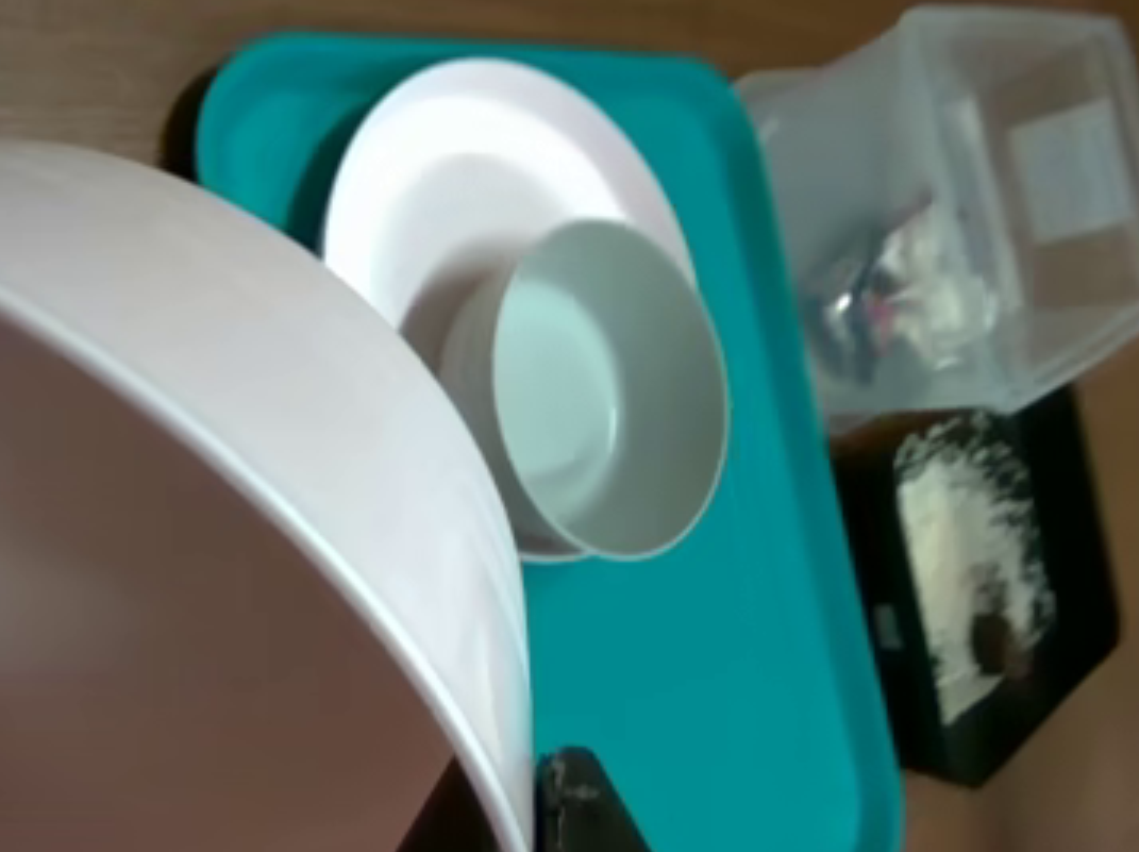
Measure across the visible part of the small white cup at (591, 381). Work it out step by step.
Actual size ≈ 11.9 cm
Endpoints: (530, 250), (669, 548)
Size in the image = sqrt((669 - 530)^2 + (548 - 250)^2) = 329 px
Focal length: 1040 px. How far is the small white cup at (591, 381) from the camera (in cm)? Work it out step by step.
Distance = focal length * actual size / size in the image = 1040 * 11.9 / 329 = 37.6 cm
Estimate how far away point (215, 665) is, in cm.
13.9
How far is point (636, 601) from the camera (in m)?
0.43
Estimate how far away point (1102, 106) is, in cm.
66.3
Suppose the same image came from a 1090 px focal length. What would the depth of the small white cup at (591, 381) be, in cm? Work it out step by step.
Distance = focal length * actual size / size in the image = 1090 * 11.9 / 329 = 39.4 cm
